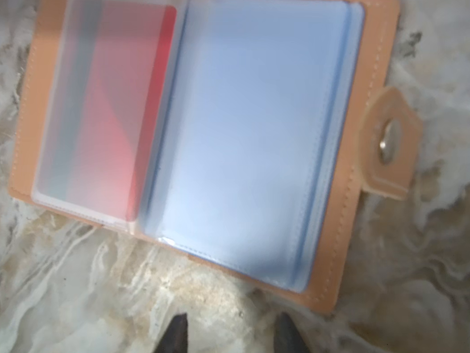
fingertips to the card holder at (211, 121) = 7 centimeters
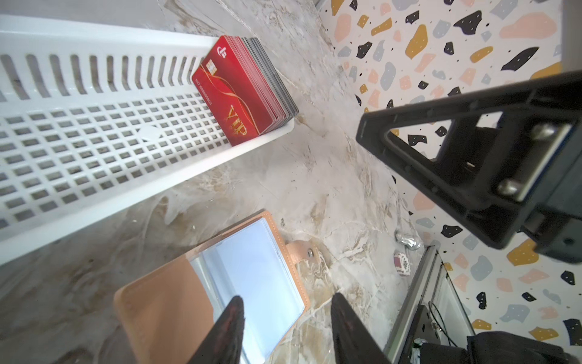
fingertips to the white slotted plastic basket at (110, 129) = 17 centimeters
